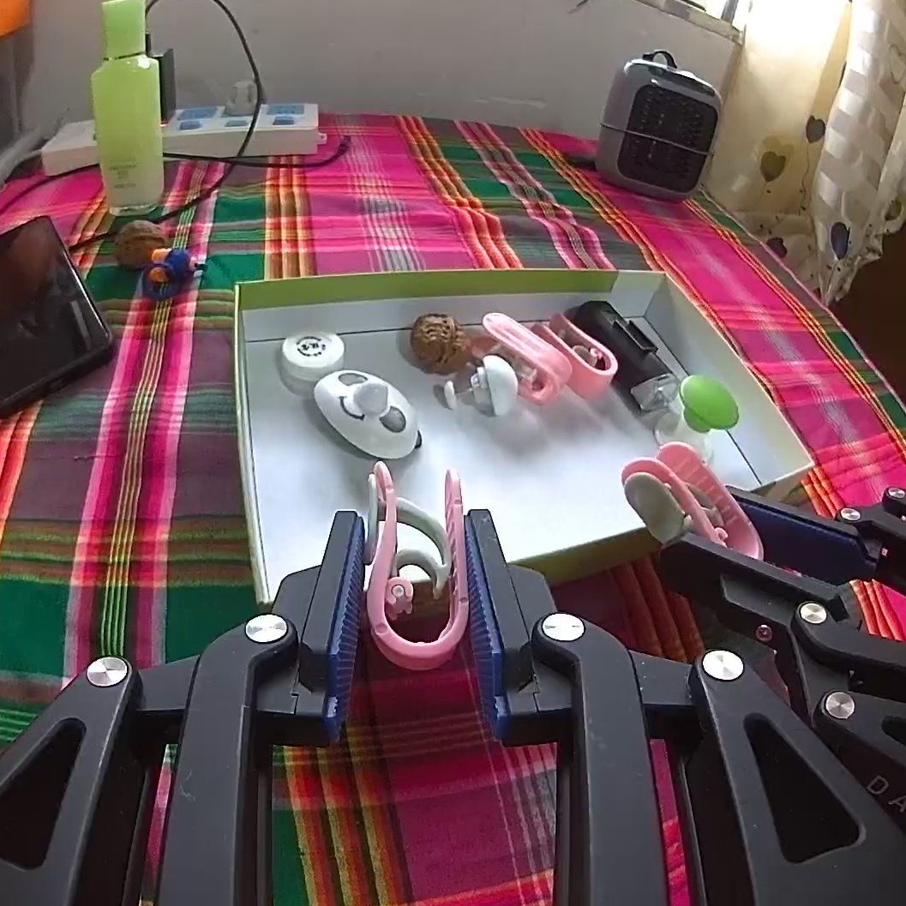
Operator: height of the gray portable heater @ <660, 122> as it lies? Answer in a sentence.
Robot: The gray portable heater @ <660, 122> rises 12.4 centimetres from the table.
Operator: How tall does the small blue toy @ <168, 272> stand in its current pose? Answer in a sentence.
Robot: The small blue toy @ <168, 272> rises 1.9 centimetres from the table.
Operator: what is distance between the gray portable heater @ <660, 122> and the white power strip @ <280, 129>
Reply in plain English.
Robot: Straight-line distance, the gray portable heater @ <660, 122> to the white power strip @ <280, 129>: 34.0 centimetres.
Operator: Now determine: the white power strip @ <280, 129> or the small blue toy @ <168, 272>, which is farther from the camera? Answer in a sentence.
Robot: Of the white power strip @ <280, 129> and the small blue toy @ <168, 272>, the one with the larger depth is the white power strip.
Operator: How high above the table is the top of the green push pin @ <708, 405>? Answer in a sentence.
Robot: Measured up from the table, the highest point of the green push pin @ <708, 405> is at 3.3 centimetres.
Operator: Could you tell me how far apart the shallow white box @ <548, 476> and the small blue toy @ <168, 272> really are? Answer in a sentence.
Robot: Measured in 3D, the distance from the shallow white box @ <548, 476> to the small blue toy @ <168, 272> is 21.7 centimetres.
